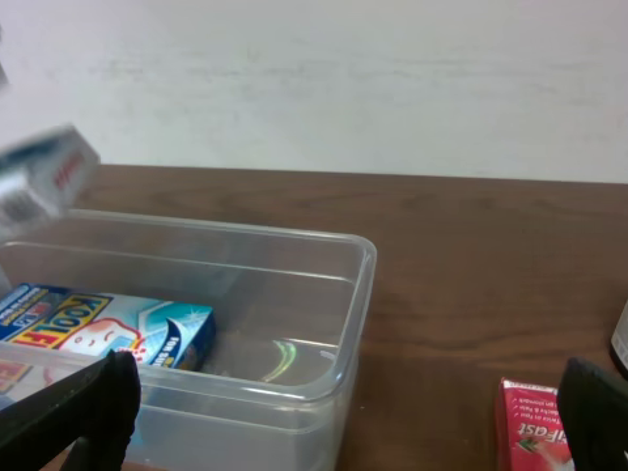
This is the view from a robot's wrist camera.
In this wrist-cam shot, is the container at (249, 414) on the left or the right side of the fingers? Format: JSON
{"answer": "left"}
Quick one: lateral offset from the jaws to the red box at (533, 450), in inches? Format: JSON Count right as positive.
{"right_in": 3.8}
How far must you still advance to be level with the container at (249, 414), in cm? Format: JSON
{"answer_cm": 6.8}
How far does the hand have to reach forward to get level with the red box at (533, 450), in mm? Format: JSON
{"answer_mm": 83}
